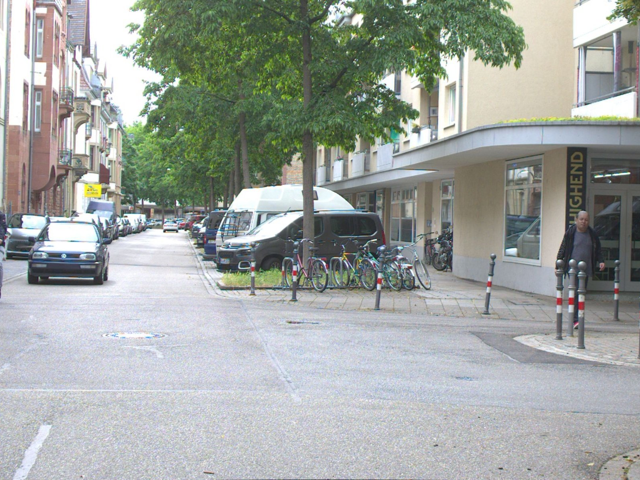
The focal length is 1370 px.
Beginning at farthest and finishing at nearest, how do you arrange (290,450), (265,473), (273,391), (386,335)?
(386,335) > (273,391) > (290,450) > (265,473)

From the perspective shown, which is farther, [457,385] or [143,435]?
[457,385]

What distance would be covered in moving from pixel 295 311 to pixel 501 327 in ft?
12.0

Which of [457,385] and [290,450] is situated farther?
[457,385]

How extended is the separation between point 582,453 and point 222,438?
2435 mm

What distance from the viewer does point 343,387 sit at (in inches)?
471

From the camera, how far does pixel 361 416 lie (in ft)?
33.7

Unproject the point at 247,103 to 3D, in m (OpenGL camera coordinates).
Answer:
(-2.79, 5.26, -52.91)

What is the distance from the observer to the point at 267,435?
925 cm

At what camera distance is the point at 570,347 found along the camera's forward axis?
16549 mm

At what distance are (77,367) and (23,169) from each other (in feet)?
171

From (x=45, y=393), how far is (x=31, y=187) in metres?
54.3

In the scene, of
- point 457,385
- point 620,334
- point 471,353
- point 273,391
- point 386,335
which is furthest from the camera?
point 620,334

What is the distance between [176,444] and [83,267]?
22019 mm

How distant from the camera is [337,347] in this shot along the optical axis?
1569 cm

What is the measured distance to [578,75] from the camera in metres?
42.4

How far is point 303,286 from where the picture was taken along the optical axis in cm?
2873

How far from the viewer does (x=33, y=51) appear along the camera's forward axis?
6378 centimetres

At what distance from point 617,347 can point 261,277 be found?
13974 mm

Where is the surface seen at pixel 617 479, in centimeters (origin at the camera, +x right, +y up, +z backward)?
(179, -143, -825)

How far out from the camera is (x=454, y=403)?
11235mm

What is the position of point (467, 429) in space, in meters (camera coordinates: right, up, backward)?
(1.06, -1.36, -9.92)
